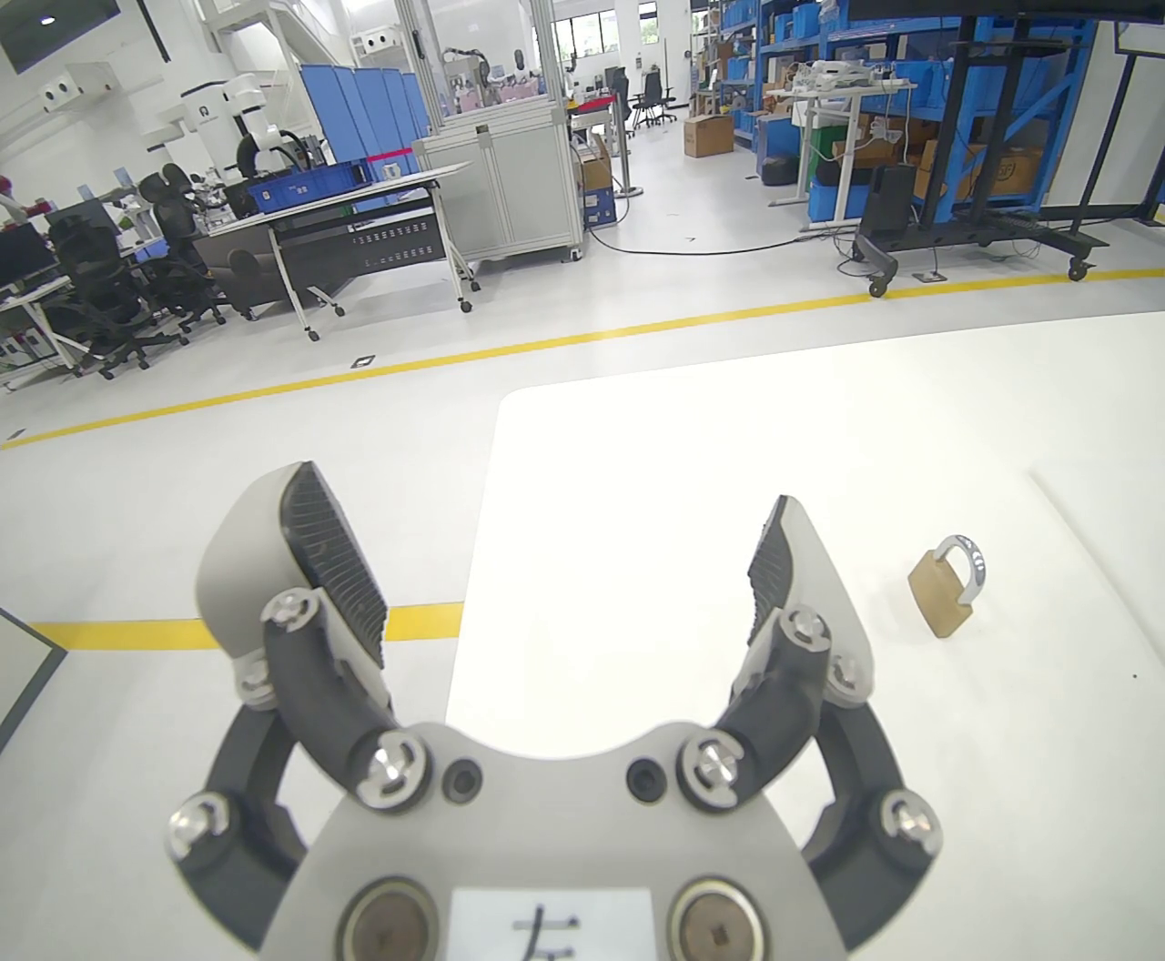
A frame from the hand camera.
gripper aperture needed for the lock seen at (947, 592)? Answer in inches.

1.5 inches.

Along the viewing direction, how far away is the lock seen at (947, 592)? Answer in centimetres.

24.8 centimetres.

